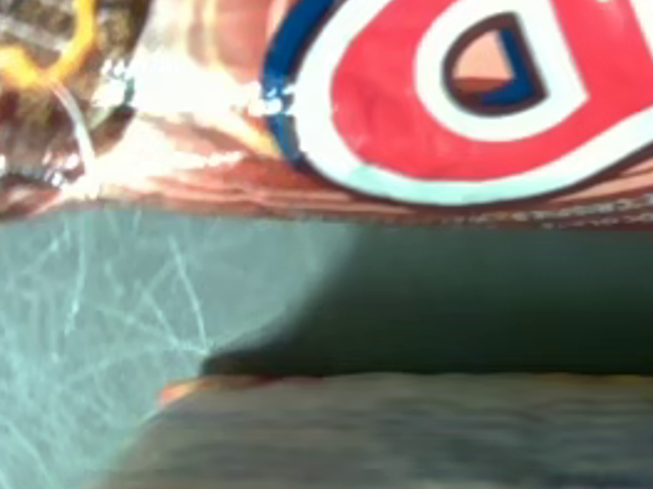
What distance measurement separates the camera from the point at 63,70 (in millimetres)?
74

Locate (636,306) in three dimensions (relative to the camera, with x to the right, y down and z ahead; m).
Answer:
(0.034, 0.007, 0.084)

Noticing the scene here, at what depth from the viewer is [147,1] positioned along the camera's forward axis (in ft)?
0.235

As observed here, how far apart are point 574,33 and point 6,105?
4.8 cm

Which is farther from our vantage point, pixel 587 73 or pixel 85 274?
pixel 85 274

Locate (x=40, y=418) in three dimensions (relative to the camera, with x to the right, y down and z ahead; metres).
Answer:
(-0.034, 0.021, 0.105)

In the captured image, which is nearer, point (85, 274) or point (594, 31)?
point (594, 31)

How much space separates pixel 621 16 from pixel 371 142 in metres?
0.023

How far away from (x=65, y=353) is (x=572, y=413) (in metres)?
0.060

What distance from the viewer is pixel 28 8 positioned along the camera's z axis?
0.074 m

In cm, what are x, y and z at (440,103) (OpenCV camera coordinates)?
(0.9, -1.2, 6.6)

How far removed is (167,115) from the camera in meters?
0.072

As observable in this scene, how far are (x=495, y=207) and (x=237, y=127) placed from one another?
23mm

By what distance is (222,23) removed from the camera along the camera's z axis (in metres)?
0.070

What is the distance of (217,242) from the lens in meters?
0.094

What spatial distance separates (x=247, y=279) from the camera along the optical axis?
0.310 ft

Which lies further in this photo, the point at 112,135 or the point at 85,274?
the point at 85,274

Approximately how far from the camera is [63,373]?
10.3 cm

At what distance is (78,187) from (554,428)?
0.048 m

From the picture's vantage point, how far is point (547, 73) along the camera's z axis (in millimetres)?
64
